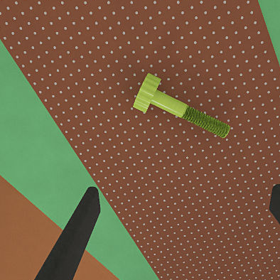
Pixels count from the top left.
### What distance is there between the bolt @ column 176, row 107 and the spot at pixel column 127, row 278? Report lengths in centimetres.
It comes to 34.1 centimetres.

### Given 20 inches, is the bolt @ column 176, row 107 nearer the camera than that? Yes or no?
Yes

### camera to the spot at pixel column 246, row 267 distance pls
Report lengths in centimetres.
It's roughly 38.5 centimetres from the lens.

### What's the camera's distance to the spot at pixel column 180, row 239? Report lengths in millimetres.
Depth: 381 millimetres.

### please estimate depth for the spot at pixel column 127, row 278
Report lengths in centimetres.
Roughly 42.4 centimetres.

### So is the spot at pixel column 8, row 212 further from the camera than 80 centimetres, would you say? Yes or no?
Yes

